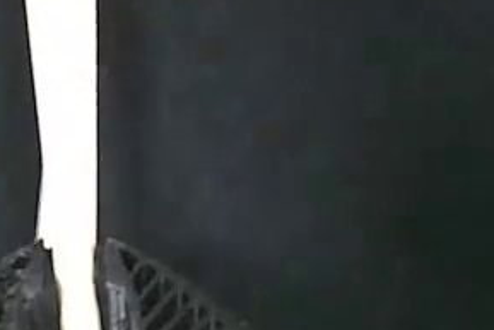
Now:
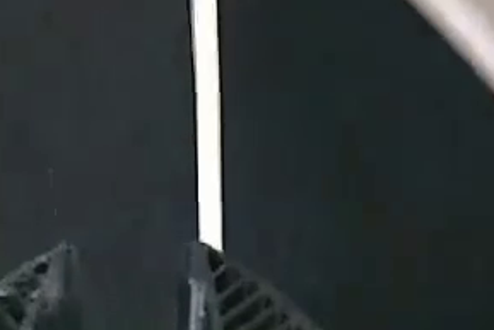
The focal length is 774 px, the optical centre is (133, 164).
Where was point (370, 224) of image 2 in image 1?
[395, 20]
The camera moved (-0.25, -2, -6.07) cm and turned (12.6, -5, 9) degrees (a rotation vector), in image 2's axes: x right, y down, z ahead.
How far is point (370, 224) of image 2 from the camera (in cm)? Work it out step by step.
Same point in image 1: (395, 20)
Lens distortion: small
Without the rotation = (395, 20) rotated by (-12.6, 5, -9) degrees = (453, 145)
Disparity in x = 453 - 370 = 83 px
Pixels from centre = 453 - 133 = 320 px
Depth = (focal length * move right - pixels from centre * move ahead) / disparity = (774 * (-0.25) - 320 * (-6.07)) / 83 = (-193.5 - (-1942.4)) / 83 = 1748.9 / 83 = 21.1 cm
